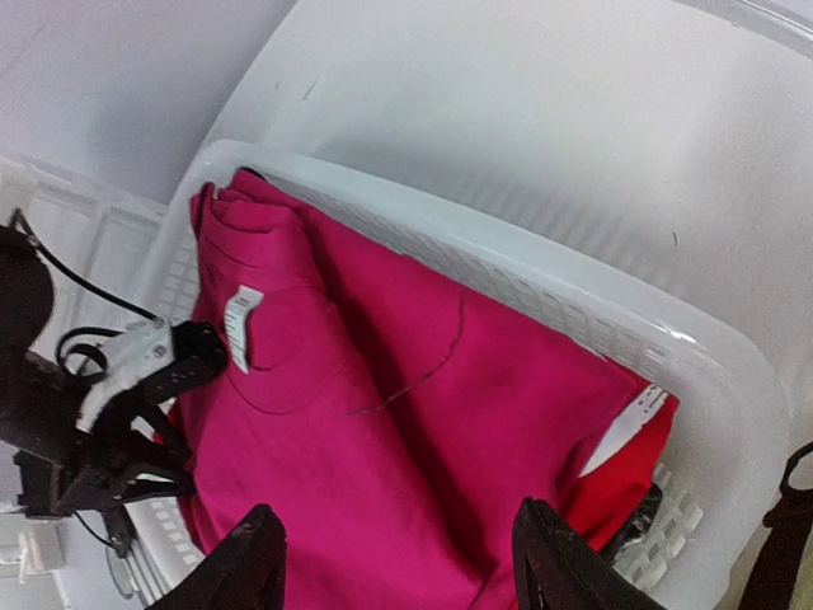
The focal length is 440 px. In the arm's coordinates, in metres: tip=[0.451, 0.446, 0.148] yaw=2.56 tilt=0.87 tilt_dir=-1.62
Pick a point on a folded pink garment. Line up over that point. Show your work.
Folded pink garment: at (381, 420)
Spot straight below the gripper: (489, 486)
Gap right in the image ≈ -0.034 m
Gap up in the image ≈ 0.026 m
Image right, in the arm's axes = (cos(yaw), sin(yaw)) = (cos(2.56), sin(2.56)) = (-0.836, 0.549)
Image up, in the arm's axes = (-sin(yaw), cos(yaw)) = (-0.549, -0.836)
Move = gap right × image right + gap up × image up = -0.034 × (-0.836, 0.549) + 0.026 × (-0.549, -0.836) = (0.014, -0.040) m
Target = tip + move = (0.451, 0.446) + (0.014, -0.040) = (0.465, 0.406) m
Length of the move = √(0.014² + (-0.040)²) = 0.042 m
Already lined up (within 0.02 m)? 0.042 ≥ 0.02, so no
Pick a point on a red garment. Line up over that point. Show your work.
Red garment: at (623, 477)
Spot straight below the gripper: (489, 486)
Gap right in the image ≈ 0.047 m
Gap up in the image ≈ 0.001 m
Image right, in the arm's axes = (cos(yaw), sin(yaw)) = (cos(2.56), sin(2.56)) = (-0.836, 0.549)
Image up, in the arm's axes = (-sin(yaw), cos(yaw)) = (-0.549, -0.836)
Move = gap right × image right + gap up × image up = 0.047 × (-0.836, 0.549) + 0.001 × (-0.549, -0.836) = (-0.040, 0.025) m
Target = tip + move = (0.451, 0.446) + (-0.040, 0.025) = (0.411, 0.471) m
Length of the move = √((-0.040)² + 0.025²) = 0.047 m
Already lined up (within 0.02 m)? 0.047 ≥ 0.02, so no
